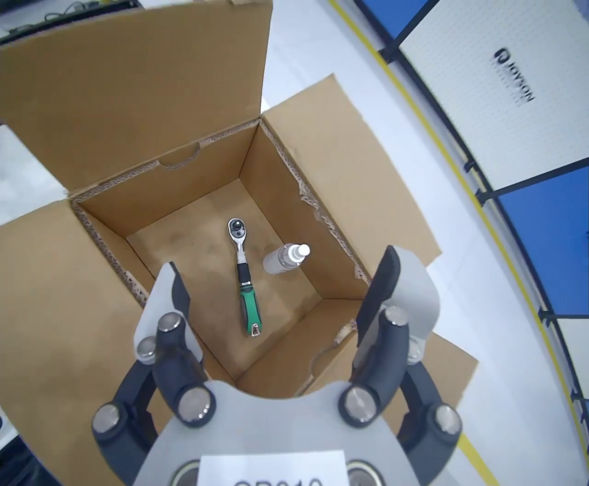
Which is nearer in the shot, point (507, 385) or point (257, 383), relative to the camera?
point (257, 383)

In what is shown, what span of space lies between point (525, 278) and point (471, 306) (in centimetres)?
102.5

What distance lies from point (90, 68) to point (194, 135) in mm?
111

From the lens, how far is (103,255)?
0.630 feet

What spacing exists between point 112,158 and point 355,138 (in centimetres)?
28.7

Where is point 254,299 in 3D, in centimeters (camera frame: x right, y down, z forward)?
(-6.2, 9.7, 37.0)

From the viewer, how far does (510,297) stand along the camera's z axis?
190.7 cm

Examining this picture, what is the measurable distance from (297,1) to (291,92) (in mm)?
918

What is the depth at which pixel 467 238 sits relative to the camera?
179.2cm

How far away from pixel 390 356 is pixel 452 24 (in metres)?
2.351

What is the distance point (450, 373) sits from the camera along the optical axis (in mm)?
235

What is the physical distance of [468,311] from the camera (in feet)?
5.377

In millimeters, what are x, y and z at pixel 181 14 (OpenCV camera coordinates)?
(-75, -156, 137)

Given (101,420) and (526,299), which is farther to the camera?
(526,299)

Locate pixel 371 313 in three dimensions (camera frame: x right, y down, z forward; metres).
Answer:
(0.034, 0.030, 0.094)

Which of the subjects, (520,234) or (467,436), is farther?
(520,234)

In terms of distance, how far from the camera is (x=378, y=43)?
1.818 meters

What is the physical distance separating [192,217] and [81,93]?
0.248 m

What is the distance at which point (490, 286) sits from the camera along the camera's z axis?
5.936 ft

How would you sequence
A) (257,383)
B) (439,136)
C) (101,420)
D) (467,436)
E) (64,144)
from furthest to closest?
1. (439,136)
2. (467,436)
3. (257,383)
4. (64,144)
5. (101,420)

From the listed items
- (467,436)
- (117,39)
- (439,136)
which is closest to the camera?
(117,39)

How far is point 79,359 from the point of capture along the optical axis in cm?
16.5

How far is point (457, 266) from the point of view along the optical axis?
1.677m
